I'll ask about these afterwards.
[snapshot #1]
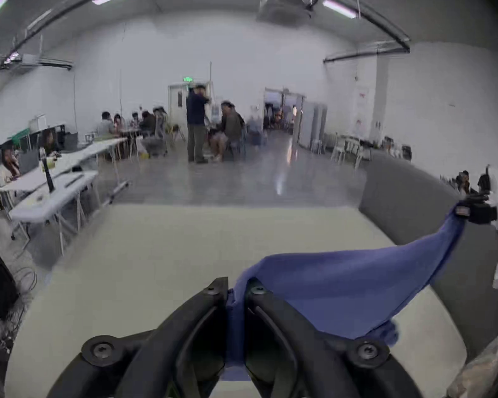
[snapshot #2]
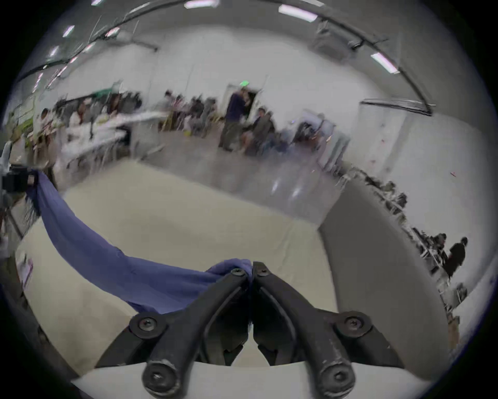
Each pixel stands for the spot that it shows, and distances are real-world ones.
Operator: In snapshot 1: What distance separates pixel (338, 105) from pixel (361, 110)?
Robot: 1.05 metres
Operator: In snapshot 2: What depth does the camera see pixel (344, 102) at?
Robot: 4.74 metres
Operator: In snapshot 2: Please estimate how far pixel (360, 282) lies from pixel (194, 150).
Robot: 3.51 metres
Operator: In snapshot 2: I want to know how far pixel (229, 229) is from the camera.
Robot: 0.87 metres
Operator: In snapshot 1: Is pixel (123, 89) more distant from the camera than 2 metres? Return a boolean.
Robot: true
